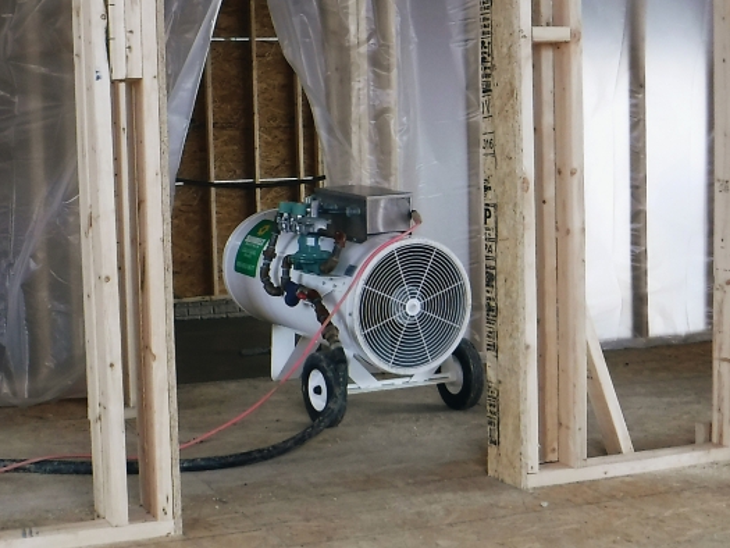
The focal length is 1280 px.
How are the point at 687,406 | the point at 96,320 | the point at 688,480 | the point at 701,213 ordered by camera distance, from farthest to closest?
the point at 701,213 > the point at 687,406 > the point at 688,480 > the point at 96,320

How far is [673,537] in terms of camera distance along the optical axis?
11.5 feet

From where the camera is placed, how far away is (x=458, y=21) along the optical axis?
6.27 meters

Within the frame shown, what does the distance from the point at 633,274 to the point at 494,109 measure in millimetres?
2992

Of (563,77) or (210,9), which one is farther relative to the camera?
(210,9)

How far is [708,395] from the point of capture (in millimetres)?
5475

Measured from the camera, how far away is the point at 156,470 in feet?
11.7

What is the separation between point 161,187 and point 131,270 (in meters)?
0.45

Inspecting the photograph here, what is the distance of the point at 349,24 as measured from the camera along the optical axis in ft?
19.5

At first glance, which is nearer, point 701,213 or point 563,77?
point 563,77

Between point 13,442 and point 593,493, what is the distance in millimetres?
2161

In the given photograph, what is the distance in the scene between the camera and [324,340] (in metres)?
5.04

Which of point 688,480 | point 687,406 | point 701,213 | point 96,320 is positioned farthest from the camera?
point 701,213

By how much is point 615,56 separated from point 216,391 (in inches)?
107

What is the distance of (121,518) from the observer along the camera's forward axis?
3529 mm

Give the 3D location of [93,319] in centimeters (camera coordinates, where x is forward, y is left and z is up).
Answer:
(347, 74, -12)

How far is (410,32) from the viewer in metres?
6.15

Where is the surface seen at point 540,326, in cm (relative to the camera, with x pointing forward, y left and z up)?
(413, -56, -17)

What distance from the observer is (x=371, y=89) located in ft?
20.0

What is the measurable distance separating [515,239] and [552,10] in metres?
0.73

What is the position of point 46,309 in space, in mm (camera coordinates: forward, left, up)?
(5525, 1383, -153)

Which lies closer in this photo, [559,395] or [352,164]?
[559,395]

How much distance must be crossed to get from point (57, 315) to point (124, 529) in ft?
7.23
